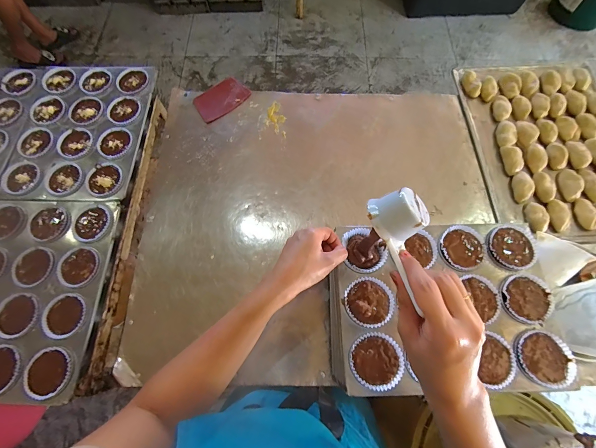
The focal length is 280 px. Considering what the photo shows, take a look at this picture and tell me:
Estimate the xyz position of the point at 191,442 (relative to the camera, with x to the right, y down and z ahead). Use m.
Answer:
(-0.082, 0.169, 0.217)

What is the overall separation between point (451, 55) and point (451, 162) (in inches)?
73.10

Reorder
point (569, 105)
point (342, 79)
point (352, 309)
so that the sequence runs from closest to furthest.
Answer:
point (352, 309), point (569, 105), point (342, 79)

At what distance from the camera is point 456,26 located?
6.887 ft

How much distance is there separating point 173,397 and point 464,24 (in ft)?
9.349

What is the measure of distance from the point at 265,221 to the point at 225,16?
2.350 metres

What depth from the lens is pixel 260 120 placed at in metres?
0.632

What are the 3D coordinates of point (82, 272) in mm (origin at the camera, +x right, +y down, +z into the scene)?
(-378, 85, 490)

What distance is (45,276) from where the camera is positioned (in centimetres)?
49.5

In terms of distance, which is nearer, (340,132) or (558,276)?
(558,276)

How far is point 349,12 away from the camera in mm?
2135

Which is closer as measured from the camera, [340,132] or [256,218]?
[256,218]

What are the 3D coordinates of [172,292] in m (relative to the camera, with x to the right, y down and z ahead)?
(-0.223, 0.121, 0.495)

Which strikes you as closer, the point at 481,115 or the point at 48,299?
the point at 48,299

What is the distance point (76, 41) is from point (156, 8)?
2.083 feet

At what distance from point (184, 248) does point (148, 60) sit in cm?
208.8

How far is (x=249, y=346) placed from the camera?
1.182ft

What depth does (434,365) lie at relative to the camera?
0.777 ft

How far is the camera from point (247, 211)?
55.3 cm

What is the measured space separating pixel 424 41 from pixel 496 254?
2167mm

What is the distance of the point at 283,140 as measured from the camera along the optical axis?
621 millimetres

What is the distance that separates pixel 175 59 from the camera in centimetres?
206.3

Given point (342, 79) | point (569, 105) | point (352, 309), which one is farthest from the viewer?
point (342, 79)
